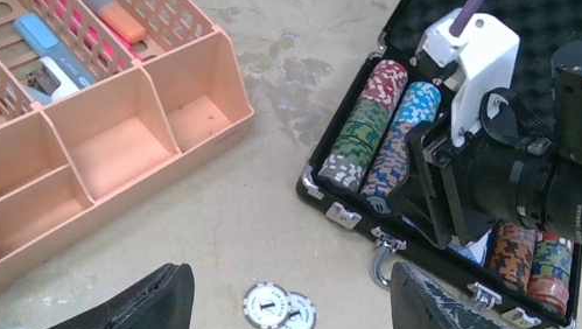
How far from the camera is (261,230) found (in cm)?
44.9

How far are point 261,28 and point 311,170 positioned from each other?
208mm

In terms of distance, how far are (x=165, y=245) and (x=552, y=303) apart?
0.355 metres

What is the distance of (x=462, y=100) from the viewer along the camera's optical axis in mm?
303

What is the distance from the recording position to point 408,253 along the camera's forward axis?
0.458 meters

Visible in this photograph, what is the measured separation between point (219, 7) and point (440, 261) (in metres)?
0.366

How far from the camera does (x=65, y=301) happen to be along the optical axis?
1.221 feet

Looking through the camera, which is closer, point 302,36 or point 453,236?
point 453,236

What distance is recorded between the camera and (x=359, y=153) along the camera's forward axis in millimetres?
467

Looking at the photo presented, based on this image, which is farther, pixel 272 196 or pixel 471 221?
pixel 272 196

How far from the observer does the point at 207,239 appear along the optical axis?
0.430m

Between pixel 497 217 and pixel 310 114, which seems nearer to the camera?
pixel 497 217

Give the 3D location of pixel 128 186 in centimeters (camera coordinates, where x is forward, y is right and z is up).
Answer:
(38.9, -12.3, -1.7)

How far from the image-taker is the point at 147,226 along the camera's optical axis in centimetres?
42.0

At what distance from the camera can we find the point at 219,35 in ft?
1.437

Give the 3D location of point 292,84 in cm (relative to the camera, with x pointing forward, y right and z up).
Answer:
(55.0, 0.2, 8.6)

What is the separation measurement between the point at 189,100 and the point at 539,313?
0.387m

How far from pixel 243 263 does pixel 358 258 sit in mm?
109

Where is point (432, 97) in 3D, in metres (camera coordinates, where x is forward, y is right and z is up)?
(0.537, 0.152, 0.072)

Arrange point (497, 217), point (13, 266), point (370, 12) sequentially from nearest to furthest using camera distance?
1. point (497, 217)
2. point (13, 266)
3. point (370, 12)

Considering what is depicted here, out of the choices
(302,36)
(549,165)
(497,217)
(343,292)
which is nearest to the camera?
(549,165)

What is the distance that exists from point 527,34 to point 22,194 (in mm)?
481

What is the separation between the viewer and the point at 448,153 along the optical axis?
1.041 feet
